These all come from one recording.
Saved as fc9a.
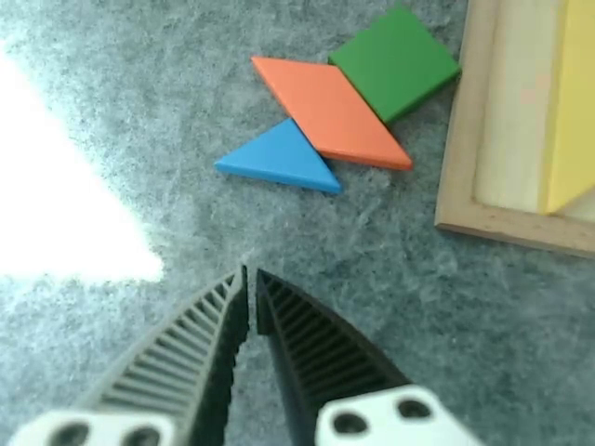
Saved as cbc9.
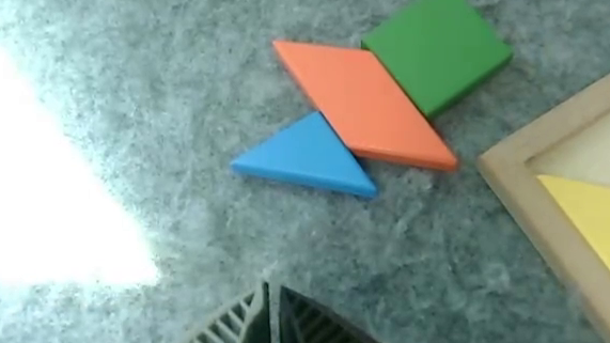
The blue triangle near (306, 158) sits five inches from the camera.
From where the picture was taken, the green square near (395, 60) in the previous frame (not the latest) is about six inches away.
